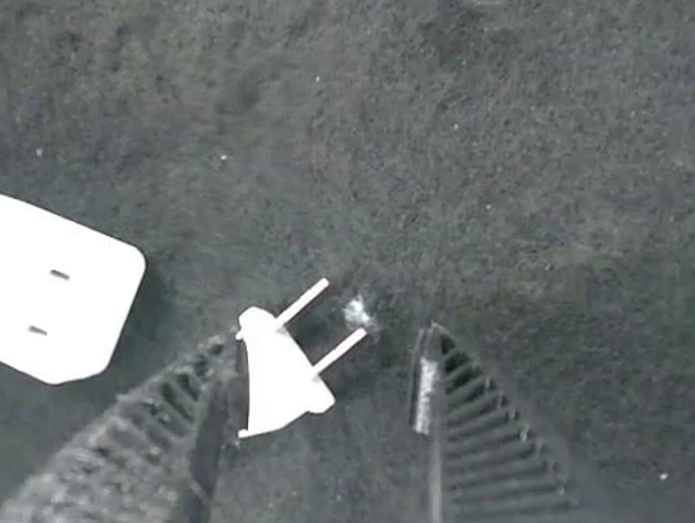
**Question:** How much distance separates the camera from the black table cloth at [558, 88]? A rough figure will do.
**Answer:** Depth: 15 centimeters.

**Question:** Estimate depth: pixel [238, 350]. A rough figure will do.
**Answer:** Estimated at 12 centimeters.

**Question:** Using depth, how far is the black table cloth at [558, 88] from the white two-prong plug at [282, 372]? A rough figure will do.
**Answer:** Roughly 8 centimeters in a straight line.

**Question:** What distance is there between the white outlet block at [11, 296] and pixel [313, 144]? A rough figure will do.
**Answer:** It's about 7 centimeters.

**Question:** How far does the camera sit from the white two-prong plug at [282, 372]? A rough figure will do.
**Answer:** 14 centimeters.

